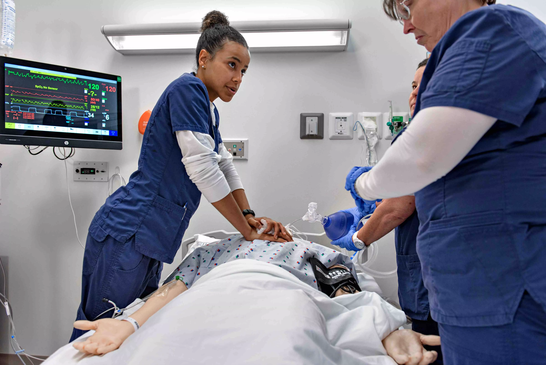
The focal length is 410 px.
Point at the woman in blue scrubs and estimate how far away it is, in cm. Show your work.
Pixel: (171, 180)
Edges: (73, 339), (239, 35)
Apparent span = √((239 - 73)² + (339 - 35)²) = 346 px
Physical span ≈ 138.4 cm
Depth = focal length × physical span / apparent span = 410 × 138.4 / 346 = 164.0 cm
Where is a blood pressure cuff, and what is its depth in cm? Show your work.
Pixel: (333, 278)
Edges: (307, 260), (361, 291)
Apparent span = √((361 - 307)² + (291 - 260)²) = 62 px
Physical span ≈ 24.2 cm
Depth = focal length × physical span / apparent span = 410 × 24.2 / 62 = 160.0 cm
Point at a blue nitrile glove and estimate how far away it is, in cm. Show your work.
Pixel: (353, 191)
Edges: (353, 167), (364, 211)
Apparent span = √((364 - 353)² + (211 - 167)²) = 45 px
Physical span ≈ 14.2 cm
Depth = focal length × physical span / apparent span = 410 × 14.2 / 45 = 129.4 cm
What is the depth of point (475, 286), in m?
0.97
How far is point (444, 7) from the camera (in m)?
1.10
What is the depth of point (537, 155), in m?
0.95
